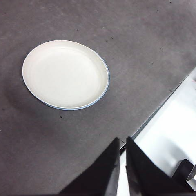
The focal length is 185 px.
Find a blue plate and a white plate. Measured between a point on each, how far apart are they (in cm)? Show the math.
Blue plate: pixel (105, 87), depth ≈ 49.0 cm
White plate: pixel (65, 73), depth ≈ 48.9 cm
Gap across the image ≈ 11.3 cm
Depth gap = 49.0 − 48.9 = 0.1 cm
Total distance = √(gap across the image² + depth gap²) = √(11.3² + 0.1²) = 11.3 cm
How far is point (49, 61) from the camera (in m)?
0.490
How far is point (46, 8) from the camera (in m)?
0.572
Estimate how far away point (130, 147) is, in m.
0.103
